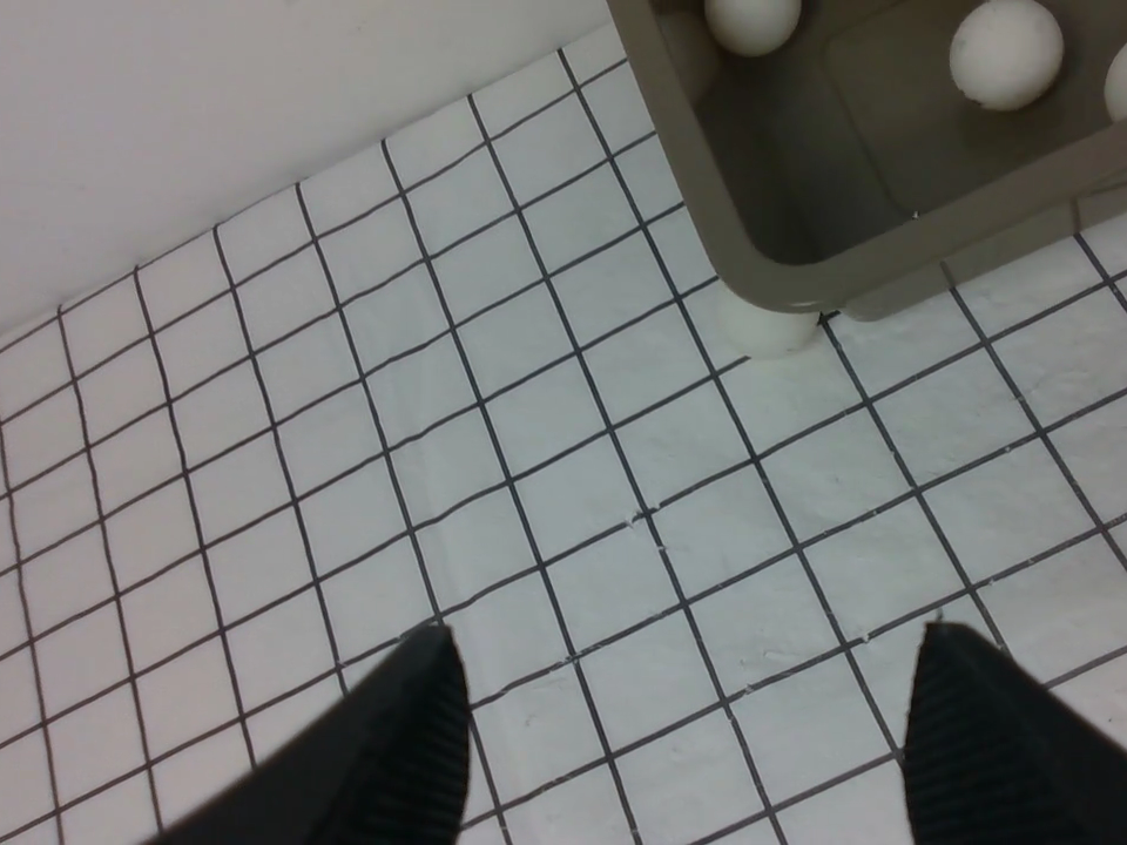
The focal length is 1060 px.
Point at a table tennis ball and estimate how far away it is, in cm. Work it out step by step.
Position in the image: (1005, 45)
Endpoints: (950, 55), (1061, 55)
Size in pixels = 1061 - 950 = 111 px
Physical size ~ 4.0 cm
Distance = focal length * physical size / size in pixels = 1060 * 4.0 / 111 = 38.2 cm
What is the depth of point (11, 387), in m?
0.532
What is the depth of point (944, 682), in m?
0.104
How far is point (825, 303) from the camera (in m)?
0.317
